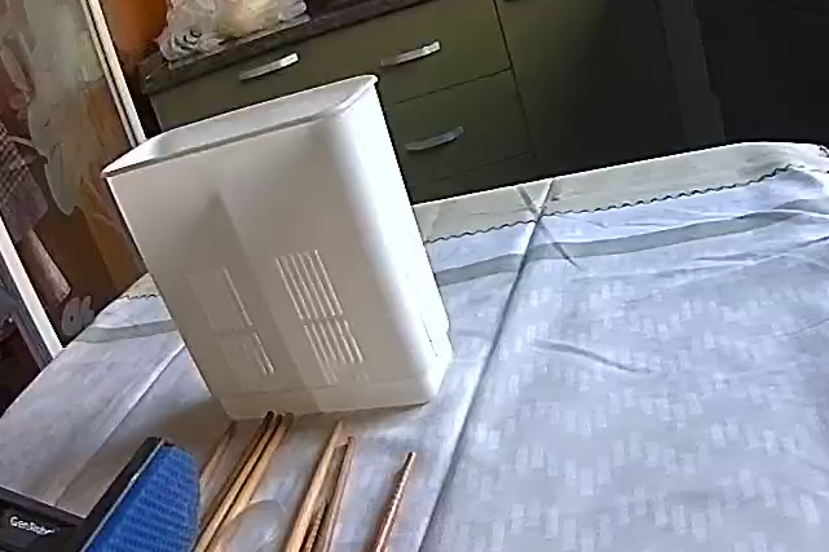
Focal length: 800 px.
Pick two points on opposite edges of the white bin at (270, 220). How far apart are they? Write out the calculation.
Real size ~ 16.5 cm
Opposite edges: (235, 111), (327, 413)
Apparent size = sqrt((327 - 235)**2 + (413 - 111)**2) = 316 px
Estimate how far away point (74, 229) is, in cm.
123.8
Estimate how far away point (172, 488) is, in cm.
10.5
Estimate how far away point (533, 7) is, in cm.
186.2
